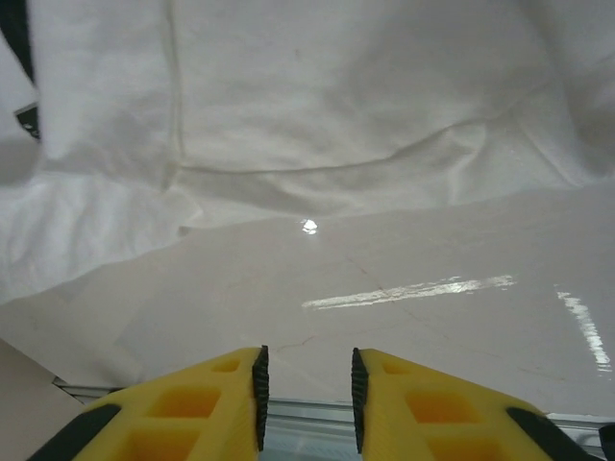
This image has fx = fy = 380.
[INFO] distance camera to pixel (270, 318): 0.26m.
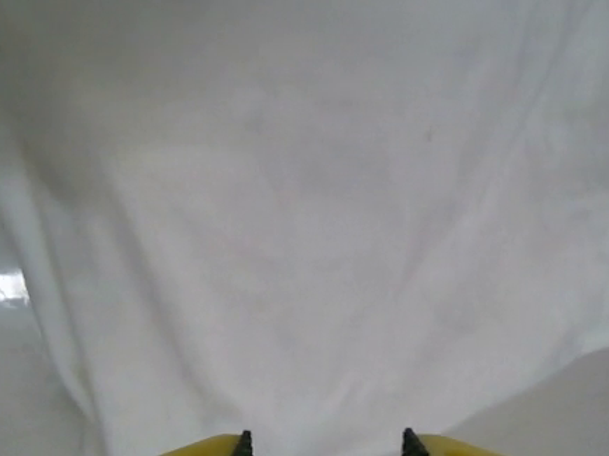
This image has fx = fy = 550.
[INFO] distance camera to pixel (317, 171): 0.18m.
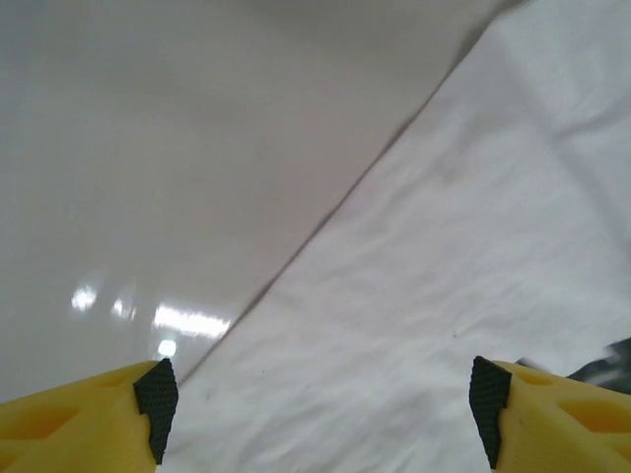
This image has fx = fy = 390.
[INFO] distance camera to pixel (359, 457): 0.26m.
